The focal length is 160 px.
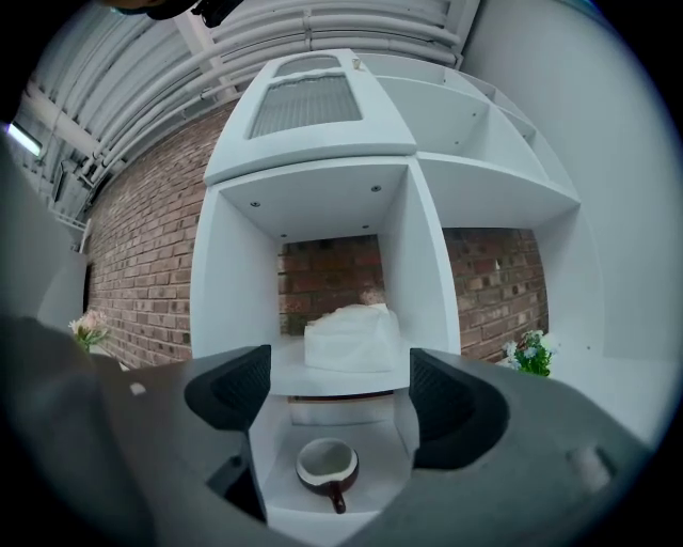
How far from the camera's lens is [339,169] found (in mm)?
176

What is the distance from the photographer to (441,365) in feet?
0.18

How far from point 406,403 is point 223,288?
1.155ft

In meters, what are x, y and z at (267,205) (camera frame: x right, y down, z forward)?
(-0.112, -0.101, 0.228)

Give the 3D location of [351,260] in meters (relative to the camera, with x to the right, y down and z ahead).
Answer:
(0.034, -0.031, 0.467)

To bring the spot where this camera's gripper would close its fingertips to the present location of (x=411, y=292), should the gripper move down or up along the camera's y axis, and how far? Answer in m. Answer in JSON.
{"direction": "up", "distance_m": 0.023}

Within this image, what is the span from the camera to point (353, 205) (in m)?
0.26

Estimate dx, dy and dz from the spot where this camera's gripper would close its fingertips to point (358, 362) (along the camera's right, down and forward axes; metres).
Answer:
(0.025, 0.037, 0.039)

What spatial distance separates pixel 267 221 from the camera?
274 millimetres

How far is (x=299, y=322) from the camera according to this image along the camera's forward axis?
17.25 inches

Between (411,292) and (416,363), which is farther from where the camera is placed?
(411,292)

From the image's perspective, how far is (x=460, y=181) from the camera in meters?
0.21

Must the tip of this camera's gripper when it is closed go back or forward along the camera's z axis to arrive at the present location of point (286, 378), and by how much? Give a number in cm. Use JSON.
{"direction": "forward", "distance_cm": 2.8}

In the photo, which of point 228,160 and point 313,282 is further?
point 313,282

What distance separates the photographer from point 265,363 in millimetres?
81

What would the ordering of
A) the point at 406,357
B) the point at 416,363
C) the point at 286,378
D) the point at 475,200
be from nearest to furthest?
the point at 416,363
the point at 286,378
the point at 406,357
the point at 475,200

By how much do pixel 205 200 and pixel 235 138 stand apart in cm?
10.7

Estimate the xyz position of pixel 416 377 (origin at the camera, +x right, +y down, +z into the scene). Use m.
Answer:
(0.041, 0.057, 0.072)

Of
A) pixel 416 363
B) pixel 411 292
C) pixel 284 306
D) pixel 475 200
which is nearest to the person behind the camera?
pixel 416 363

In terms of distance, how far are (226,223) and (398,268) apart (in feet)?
0.89

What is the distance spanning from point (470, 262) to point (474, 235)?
108 mm

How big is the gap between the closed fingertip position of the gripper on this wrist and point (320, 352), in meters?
0.07

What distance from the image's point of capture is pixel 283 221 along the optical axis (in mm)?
284

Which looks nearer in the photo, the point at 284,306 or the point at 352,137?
the point at 352,137

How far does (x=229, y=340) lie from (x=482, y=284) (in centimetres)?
68.9

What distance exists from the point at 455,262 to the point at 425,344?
1.349 ft

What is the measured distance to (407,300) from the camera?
230 mm
